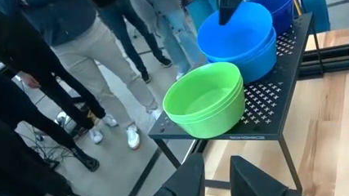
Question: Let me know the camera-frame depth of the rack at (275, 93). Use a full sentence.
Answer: Along the camera's viewing axis, the rack at (275, 93) is 14.9 inches out.

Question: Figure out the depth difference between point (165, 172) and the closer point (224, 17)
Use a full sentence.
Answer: The depth of point (165, 172) exceeds that of point (224, 17) by 54.9 inches.

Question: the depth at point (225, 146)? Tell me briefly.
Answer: Point (225, 146) has a depth from the camera of 22.0 inches.

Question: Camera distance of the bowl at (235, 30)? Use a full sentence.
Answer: The bowl at (235, 30) lies at roughly 18.2 inches from the camera.

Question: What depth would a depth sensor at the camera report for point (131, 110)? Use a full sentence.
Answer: In this image, the depth of point (131, 110) is roughly 109.8 inches.

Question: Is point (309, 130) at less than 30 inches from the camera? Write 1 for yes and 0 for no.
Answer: 1

